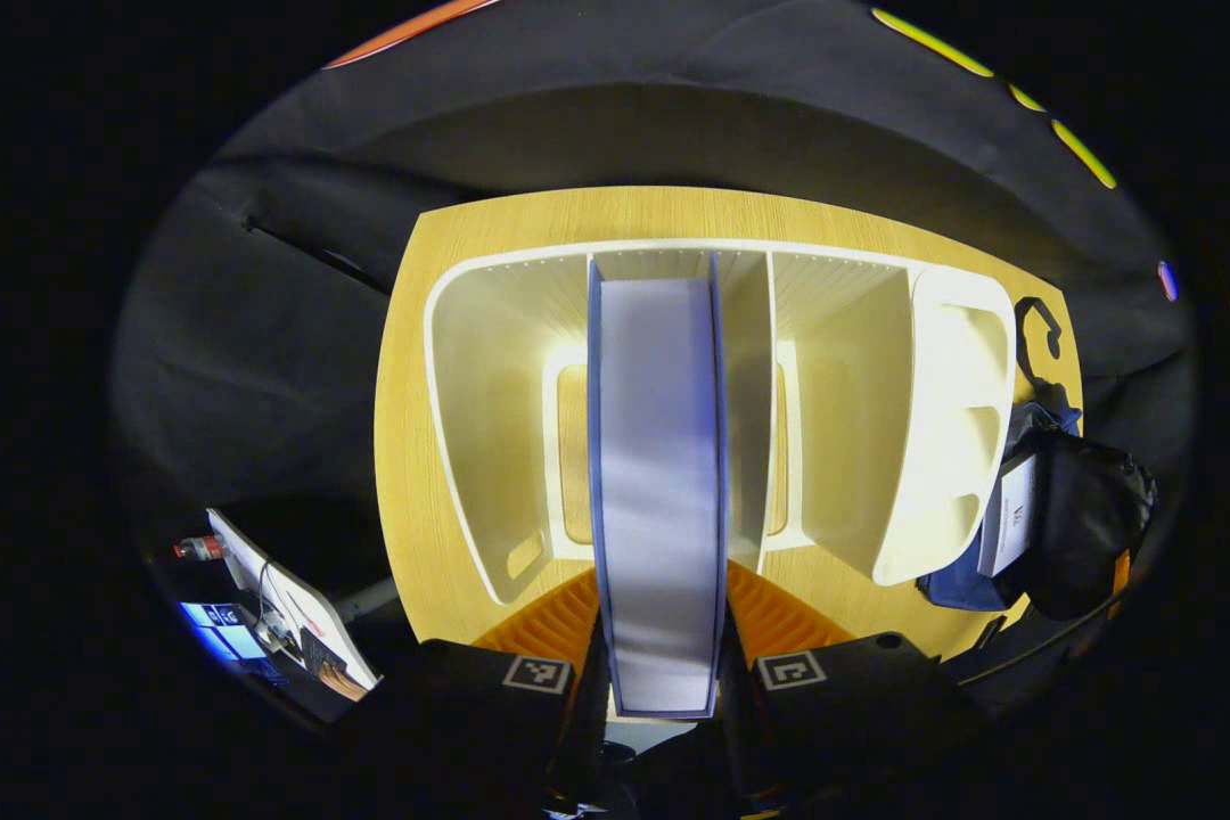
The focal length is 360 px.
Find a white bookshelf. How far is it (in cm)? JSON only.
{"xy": [486, 376], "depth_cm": 19.8}
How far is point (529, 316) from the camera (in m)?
0.211
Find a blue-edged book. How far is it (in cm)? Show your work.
Position in the image: (659, 490)
Opposite edges: (591, 491), (726, 487)
Size in pixels = sqrt((726 - 591)^2 + (491 - 487)^2) = 135 px
Real size ≈ 4.1 cm
Distance from the camera = focal length * real size / size in pixels = 360 * 4.1 / 135 = 10.9 cm
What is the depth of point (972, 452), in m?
0.177
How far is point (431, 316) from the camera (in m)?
0.137
